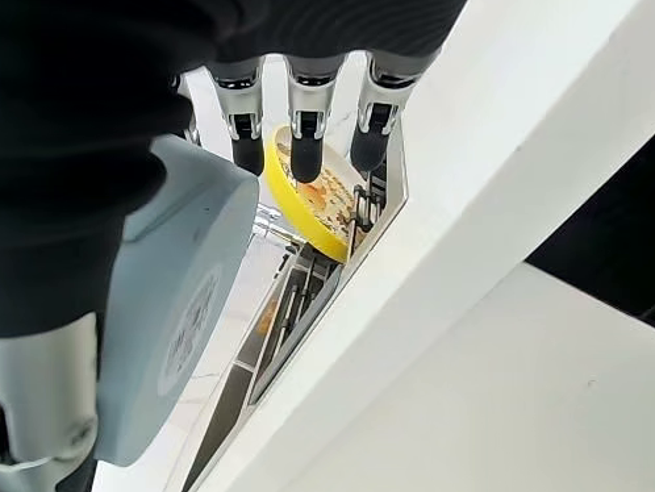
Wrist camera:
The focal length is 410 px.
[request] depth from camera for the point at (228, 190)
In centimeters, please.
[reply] 9.6 cm
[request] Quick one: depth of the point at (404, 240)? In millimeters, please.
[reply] 265 mm
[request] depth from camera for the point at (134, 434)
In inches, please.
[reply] 3.7 in
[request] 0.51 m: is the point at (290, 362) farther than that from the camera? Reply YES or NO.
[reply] NO
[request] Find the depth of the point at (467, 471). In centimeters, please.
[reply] 39.4 cm
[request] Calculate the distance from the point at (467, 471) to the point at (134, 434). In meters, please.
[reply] 0.380 m
